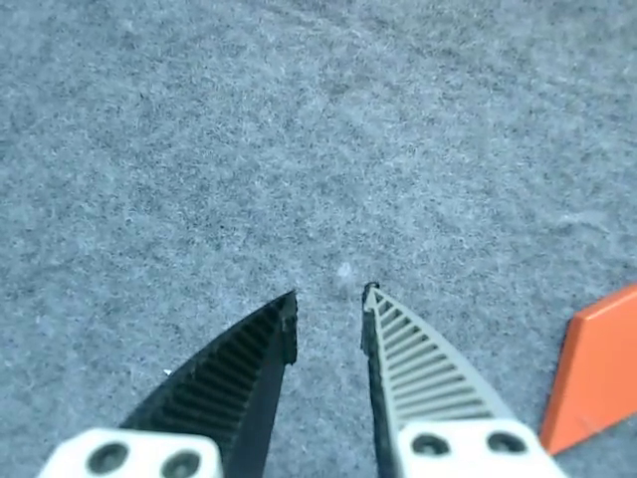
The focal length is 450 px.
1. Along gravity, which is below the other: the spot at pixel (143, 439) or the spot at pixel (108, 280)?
The spot at pixel (108, 280) is lower.
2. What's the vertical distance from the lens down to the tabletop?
The camera is at 16.6 centimeters.
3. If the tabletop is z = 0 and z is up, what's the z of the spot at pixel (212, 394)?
Its height is 7.4 centimeters.
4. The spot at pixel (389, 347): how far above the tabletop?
It's 6.0 centimeters up.
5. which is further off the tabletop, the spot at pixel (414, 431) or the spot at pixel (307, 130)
It's the spot at pixel (414, 431).
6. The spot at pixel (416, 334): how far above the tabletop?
Its height is 5.7 centimeters.
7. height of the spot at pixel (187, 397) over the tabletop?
It's 7.6 centimeters up.
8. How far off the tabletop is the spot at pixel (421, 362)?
It's 6.6 centimeters up.
